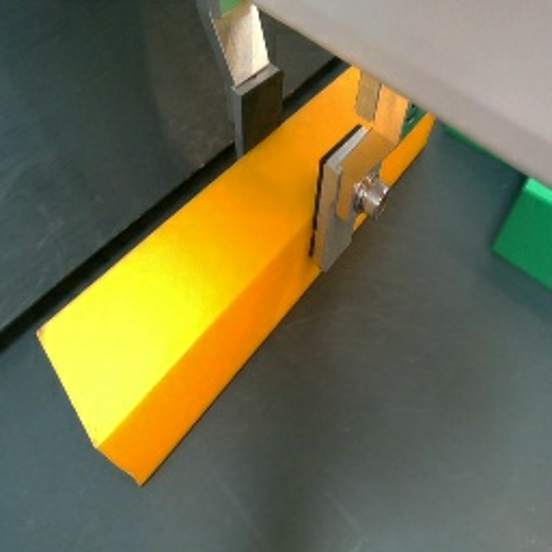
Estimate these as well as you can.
<question>Find which of the surface at x=29, y=458 and the surface at x=296, y=44 lies farther from the camera.
(A) the surface at x=29, y=458
(B) the surface at x=296, y=44</question>
<answer>(B)</answer>
<question>Find which of the surface at x=14, y=182 and the surface at x=190, y=367 lies farther from the camera.
(A) the surface at x=190, y=367
(B) the surface at x=14, y=182</question>
<answer>(B)</answer>
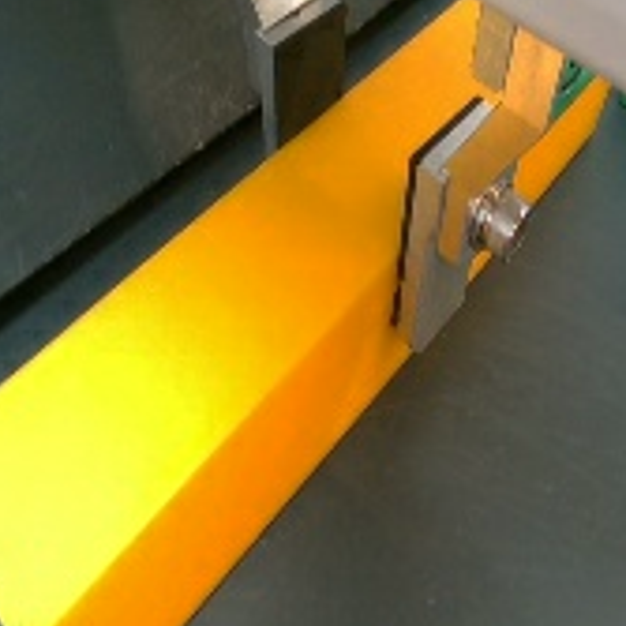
<question>Find which of the surface at x=429, y=357 and the surface at x=440, y=241 lies farther from the camera.
(A) the surface at x=440, y=241
(B) the surface at x=429, y=357</question>
<answer>(B)</answer>
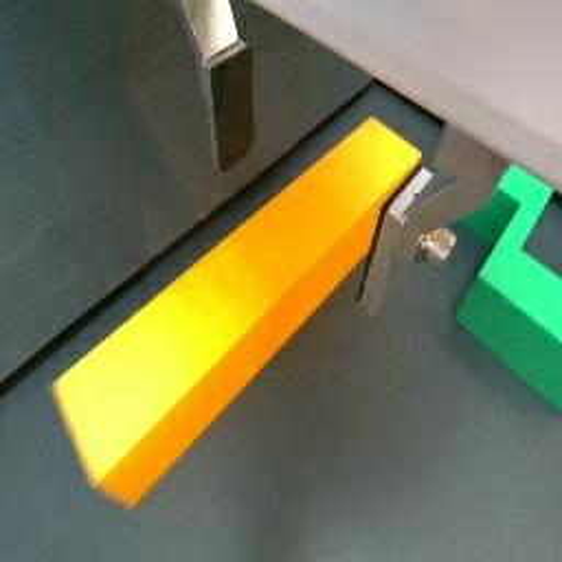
<question>Find which of the surface at x=354, y=244 and the surface at x=156, y=361 lies farther from the camera.
(A) the surface at x=354, y=244
(B) the surface at x=156, y=361</question>
<answer>(A)</answer>
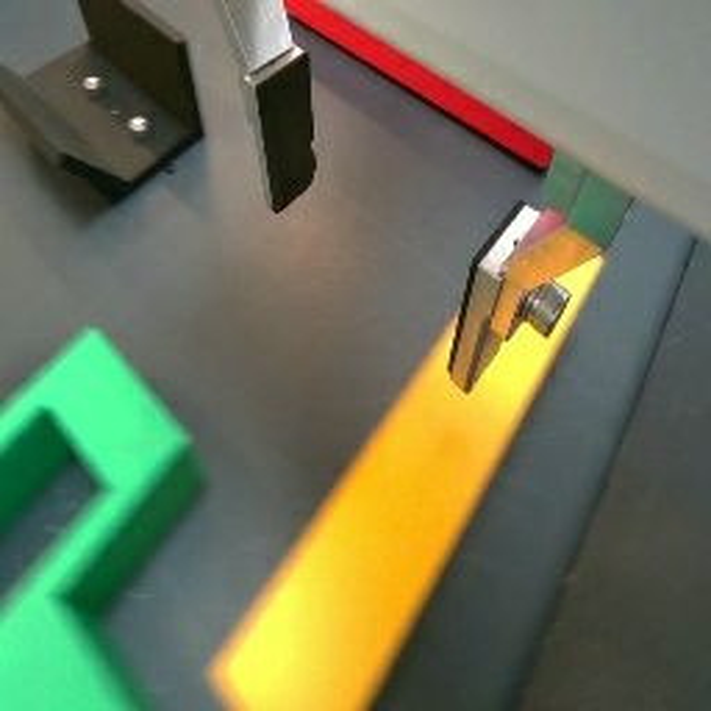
<question>Find which of the surface at x=592, y=523 and the surface at x=420, y=168 lies farther from the camera.
(A) the surface at x=420, y=168
(B) the surface at x=592, y=523</question>
<answer>(A)</answer>
